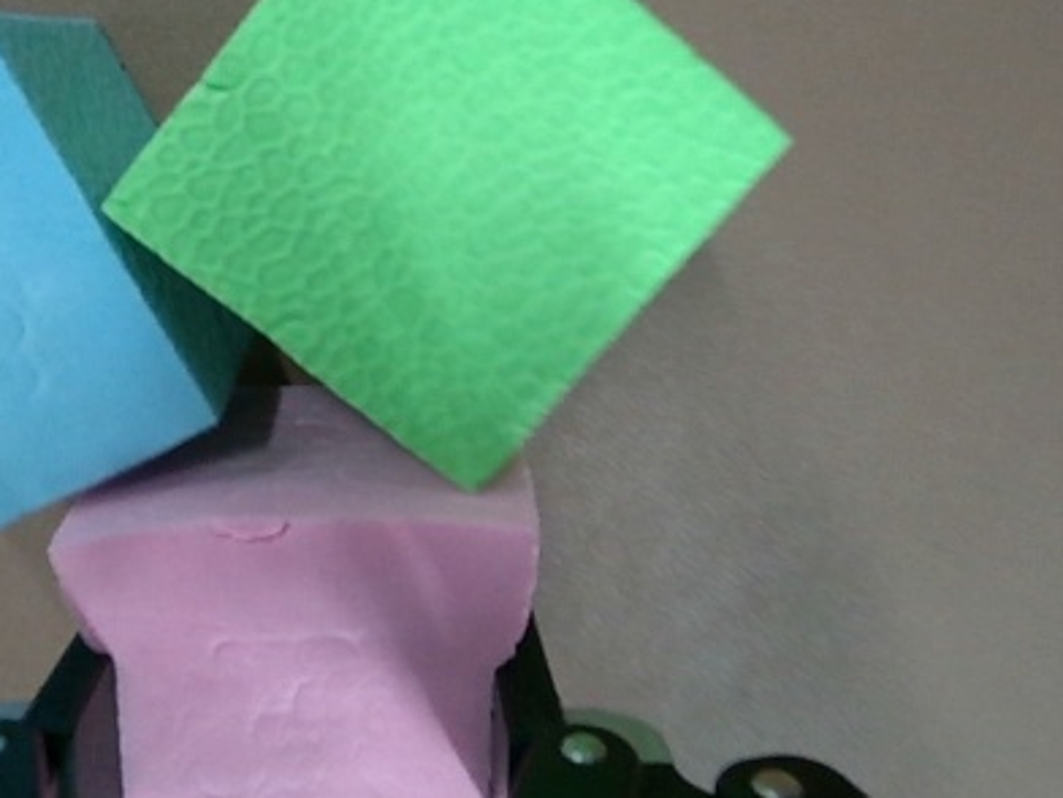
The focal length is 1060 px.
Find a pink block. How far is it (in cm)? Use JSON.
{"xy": [305, 603], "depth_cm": 13.3}
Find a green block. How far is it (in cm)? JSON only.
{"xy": [451, 156], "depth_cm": 12.6}
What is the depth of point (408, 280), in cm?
13.0
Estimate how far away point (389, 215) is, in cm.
12.8
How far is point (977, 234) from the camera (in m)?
0.191
